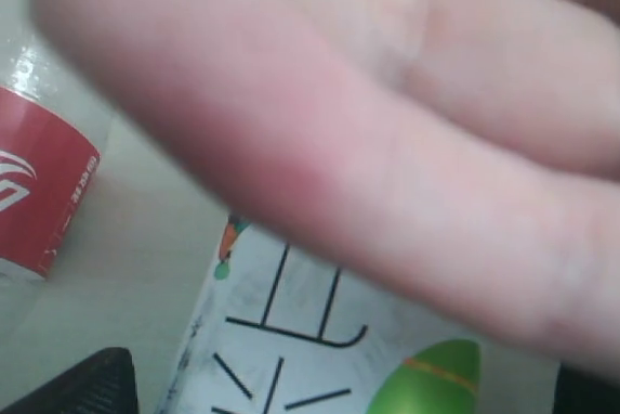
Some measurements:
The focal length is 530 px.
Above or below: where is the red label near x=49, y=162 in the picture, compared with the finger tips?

above

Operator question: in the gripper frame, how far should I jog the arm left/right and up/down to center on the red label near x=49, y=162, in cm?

left by 9.2cm / up by 3.8cm

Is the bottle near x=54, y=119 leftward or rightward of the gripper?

left

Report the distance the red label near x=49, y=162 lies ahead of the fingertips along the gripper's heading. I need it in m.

0.064m

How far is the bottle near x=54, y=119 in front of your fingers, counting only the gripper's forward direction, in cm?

7.0cm

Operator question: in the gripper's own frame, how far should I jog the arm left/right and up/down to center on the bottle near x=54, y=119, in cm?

left by 9.1cm / up by 5.0cm

